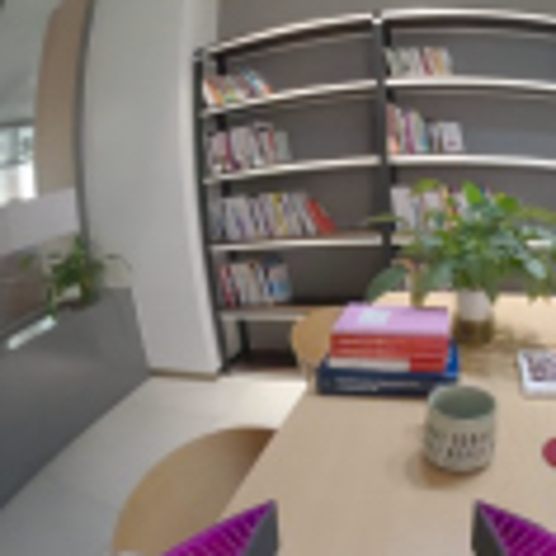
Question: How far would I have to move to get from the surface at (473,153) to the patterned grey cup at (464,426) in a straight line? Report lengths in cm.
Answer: about 200.5 centimetres

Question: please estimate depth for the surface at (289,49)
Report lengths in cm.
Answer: about 230.8 centimetres

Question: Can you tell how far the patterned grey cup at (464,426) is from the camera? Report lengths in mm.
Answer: about 437 millimetres

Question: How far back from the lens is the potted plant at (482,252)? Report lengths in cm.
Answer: about 72.2 centimetres

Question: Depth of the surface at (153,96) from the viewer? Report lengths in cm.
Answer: about 231.4 centimetres

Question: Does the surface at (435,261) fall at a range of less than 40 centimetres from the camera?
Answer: no

